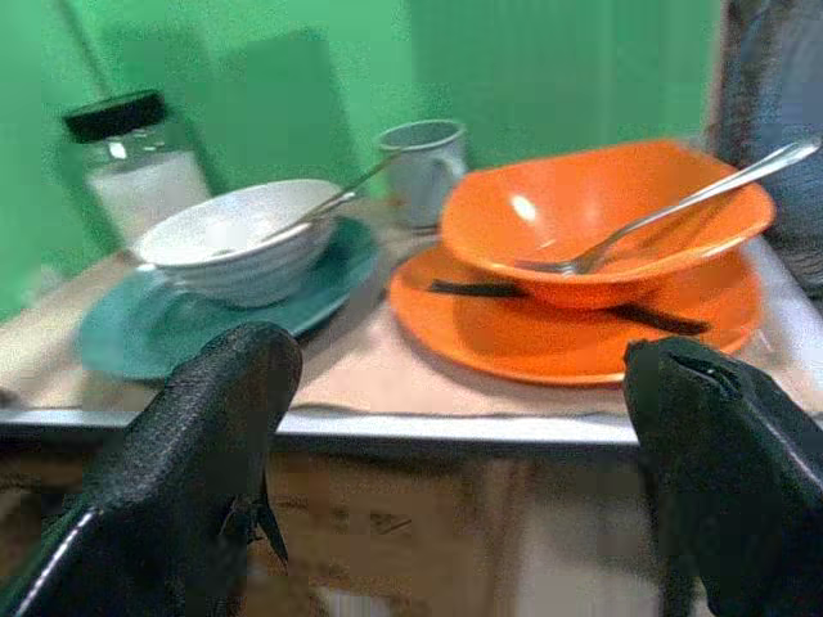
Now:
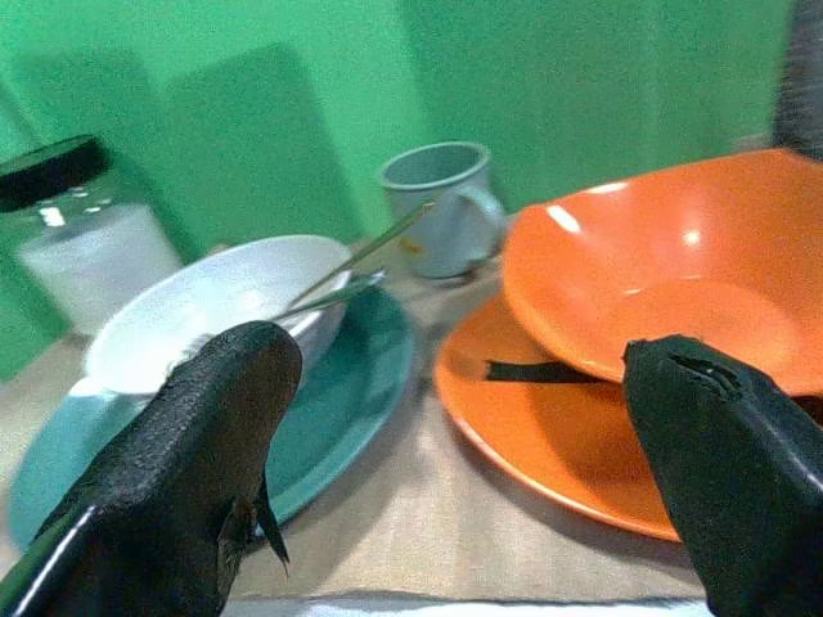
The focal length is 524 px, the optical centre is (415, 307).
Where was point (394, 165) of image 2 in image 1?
[391, 133]
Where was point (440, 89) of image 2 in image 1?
[434, 77]
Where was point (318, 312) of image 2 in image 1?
[307, 224]
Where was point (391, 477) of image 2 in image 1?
[346, 347]
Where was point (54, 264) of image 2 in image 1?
[114, 188]
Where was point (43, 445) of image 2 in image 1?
[98, 311]
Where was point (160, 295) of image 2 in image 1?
[195, 213]
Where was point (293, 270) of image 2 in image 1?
[300, 203]
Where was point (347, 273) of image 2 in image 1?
[337, 202]
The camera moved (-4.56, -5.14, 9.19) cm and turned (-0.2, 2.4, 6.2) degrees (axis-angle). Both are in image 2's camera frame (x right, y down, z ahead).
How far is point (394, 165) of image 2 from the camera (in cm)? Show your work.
Match in image 1: (391, 133)
Lens distortion: small
Corrected for the turn = (391, 133) rotated by (0.2, -2.4, -6.2) degrees = (350, 135)
Parallax in x = 350 - 394 = -44 px
Pixels from centre = 350 - 415 = -65 px
Depth = (focal length * move right - pixels from centre * move ahead) / parallax = (524 * (-4.56) - (-65) * 9.19) / (-44) = (-2389.44 - (-597.35)) / (-44) = -1792.09 / (-44) = 40.7 cm
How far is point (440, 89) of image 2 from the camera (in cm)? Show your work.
Match in image 1: (434, 77)
Lens distortion: small
Corrected for the turn = (434, 77) rotated by (0.2, -2.4, -6.2) degrees = (387, 75)
Parallax in x = 387 - 440 = -53 px
Pixels from centre = 387 - 415 = -28 px
Depth = (focal length * move right - pixels from centre * move ahead) / parallax = (524 * (-4.56) - (-28) * 9.19) / (-53) = (-2389.44 - (-257.32)) / (-53) = -2132.12 / (-53) = 40.2 cm
